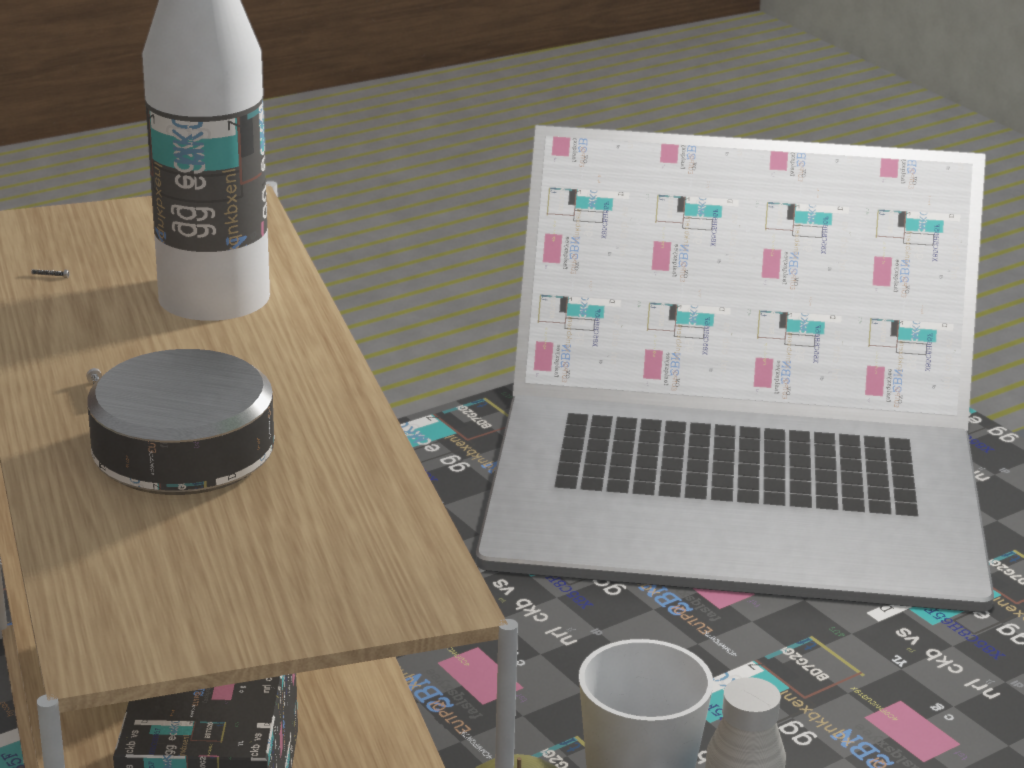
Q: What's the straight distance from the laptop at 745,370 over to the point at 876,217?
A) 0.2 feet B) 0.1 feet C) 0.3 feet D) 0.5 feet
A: D) 0.5 feet
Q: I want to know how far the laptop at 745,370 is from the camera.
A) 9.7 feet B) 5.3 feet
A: B) 5.3 feet
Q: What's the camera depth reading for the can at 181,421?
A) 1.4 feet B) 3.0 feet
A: B) 3.0 feet
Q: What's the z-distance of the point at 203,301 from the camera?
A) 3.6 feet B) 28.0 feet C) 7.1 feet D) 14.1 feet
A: A) 3.6 feet
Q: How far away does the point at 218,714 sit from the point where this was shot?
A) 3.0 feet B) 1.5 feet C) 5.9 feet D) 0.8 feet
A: A) 3.0 feet
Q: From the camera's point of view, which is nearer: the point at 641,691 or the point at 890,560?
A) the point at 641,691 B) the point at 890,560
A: A) the point at 641,691
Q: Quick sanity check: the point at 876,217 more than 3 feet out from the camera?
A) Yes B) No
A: A) Yes
